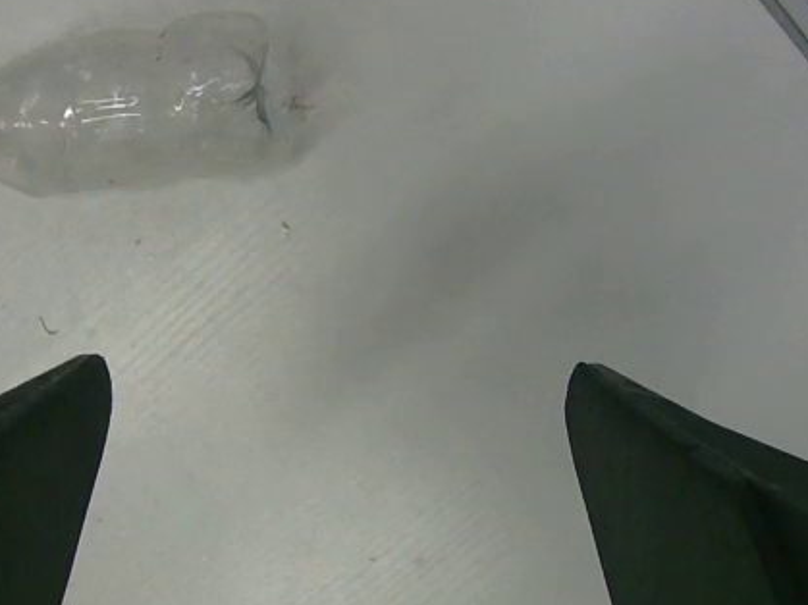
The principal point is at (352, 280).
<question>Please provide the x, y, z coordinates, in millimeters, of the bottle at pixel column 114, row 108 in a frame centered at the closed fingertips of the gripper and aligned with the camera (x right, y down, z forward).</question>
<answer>-82, -80, 119</answer>
